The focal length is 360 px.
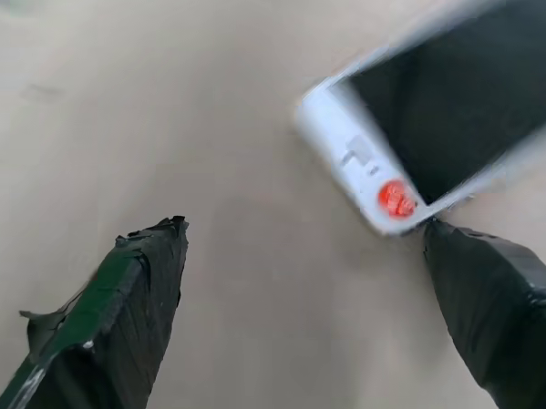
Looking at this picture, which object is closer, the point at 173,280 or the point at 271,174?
the point at 173,280

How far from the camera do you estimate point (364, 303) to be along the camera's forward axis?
99mm

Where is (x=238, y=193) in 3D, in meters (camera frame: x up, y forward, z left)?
(0.003, 0.115, 0.011)

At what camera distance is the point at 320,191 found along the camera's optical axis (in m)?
0.113

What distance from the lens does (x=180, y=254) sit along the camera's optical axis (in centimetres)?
9.0

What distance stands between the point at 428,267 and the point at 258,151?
2.47 inches

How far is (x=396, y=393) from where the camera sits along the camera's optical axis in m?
0.086

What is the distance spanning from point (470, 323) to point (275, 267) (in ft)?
0.167

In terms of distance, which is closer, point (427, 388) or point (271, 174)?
point (427, 388)

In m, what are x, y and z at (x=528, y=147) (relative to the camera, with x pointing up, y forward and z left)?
(0.016, 0.099, -0.071)

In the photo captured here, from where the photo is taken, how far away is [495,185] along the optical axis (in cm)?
10.1

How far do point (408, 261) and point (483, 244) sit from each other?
0.029 m

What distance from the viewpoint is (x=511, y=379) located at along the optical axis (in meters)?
0.063

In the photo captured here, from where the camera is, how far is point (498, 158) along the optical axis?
101 millimetres

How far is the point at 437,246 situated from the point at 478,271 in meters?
0.021

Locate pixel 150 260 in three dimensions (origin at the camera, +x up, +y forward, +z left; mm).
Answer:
(-11, 71, 24)

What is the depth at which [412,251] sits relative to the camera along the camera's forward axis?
0.103 m

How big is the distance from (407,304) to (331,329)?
2.2cm

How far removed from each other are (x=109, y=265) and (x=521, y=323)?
7.4 cm

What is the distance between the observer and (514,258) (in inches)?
2.68
